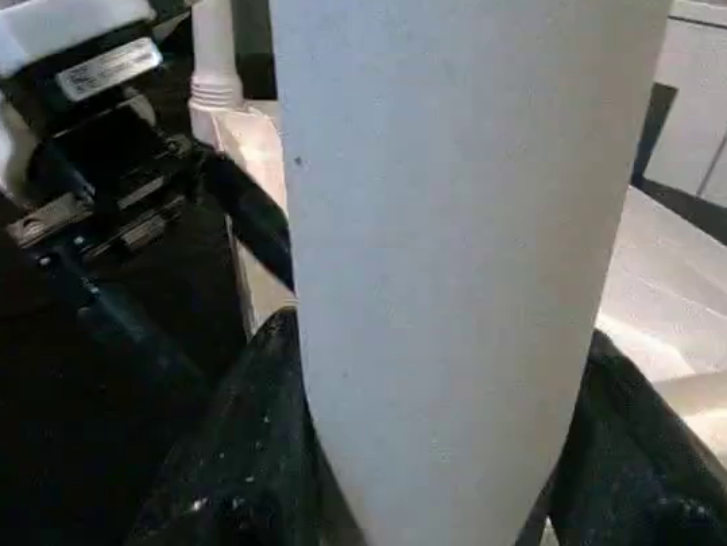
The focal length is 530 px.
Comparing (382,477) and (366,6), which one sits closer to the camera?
(366,6)

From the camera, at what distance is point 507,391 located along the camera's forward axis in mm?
59

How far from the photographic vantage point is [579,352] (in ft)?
0.206

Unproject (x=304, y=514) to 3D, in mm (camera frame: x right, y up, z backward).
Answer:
(-8, -32, -69)

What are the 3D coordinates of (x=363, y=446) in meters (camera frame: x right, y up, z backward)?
(0.000, -0.022, -0.065)

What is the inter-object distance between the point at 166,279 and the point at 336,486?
0.383m

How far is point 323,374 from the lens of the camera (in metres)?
0.065

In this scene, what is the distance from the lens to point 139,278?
0.421 meters

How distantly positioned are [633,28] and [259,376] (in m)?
0.056

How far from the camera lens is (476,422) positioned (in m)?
0.060

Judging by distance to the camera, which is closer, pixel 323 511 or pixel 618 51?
pixel 618 51

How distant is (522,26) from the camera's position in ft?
0.142

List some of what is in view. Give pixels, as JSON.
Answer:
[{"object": "label", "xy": [104, 66]}]

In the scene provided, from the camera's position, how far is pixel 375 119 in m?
0.049

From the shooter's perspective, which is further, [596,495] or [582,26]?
[596,495]

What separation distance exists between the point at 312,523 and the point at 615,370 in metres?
0.047

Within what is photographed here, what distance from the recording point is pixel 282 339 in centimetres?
7.7

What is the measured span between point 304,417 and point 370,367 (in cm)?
1.5
